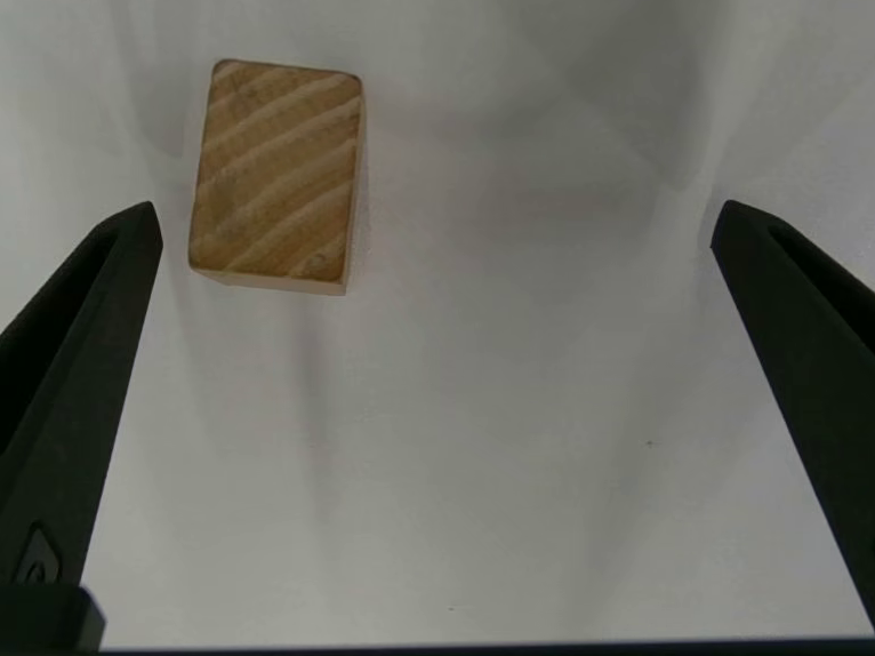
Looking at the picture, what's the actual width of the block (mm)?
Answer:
26
